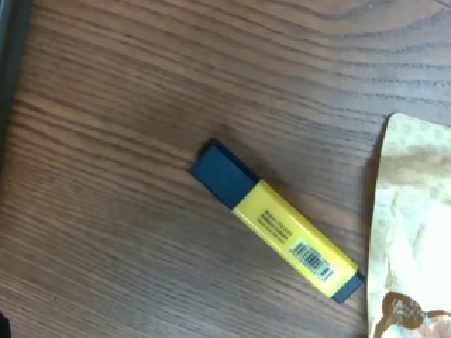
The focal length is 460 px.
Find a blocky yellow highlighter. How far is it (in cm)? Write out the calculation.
Position in the image: (229, 179)
Endpoints: (201, 153), (353, 292)
Apparent size = √((353 − 201)² + (292 − 153)²) = 206 px
True size ≈ 11.5 cm
Depth = focal length × true size / apparent size = 460 × 11.5 / 206 = 25.7 cm
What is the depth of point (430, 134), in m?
0.251
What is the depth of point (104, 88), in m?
0.267
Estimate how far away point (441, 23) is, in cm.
24.7
